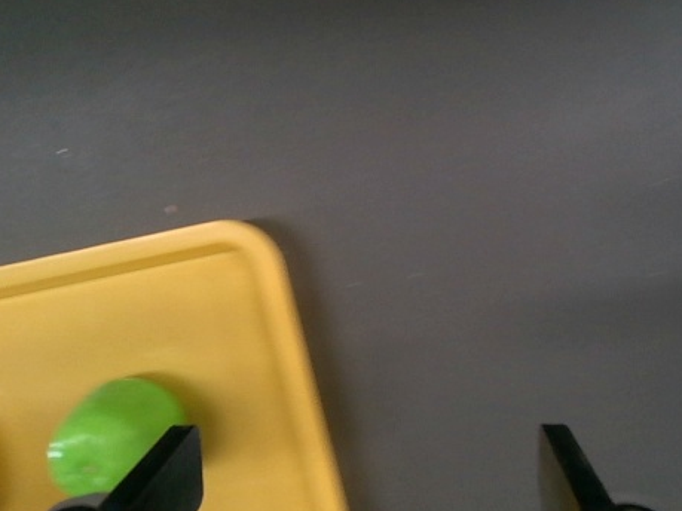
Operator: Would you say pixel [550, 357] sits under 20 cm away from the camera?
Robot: Nope.
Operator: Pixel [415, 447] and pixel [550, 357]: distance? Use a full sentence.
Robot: In the real scene, pixel [415, 447] and pixel [550, 357] are separated by 11.6 cm, point to point.
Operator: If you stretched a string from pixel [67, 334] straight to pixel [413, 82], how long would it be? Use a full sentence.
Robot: The distance from pixel [67, 334] to pixel [413, 82] is 29.3 cm.
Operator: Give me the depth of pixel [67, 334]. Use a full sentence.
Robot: Pixel [67, 334] appears at a camera distance of 41.7 cm.
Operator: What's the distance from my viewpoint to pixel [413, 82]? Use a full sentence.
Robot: As far as I can tell, pixel [413, 82] is 36.5 cm from the camera.
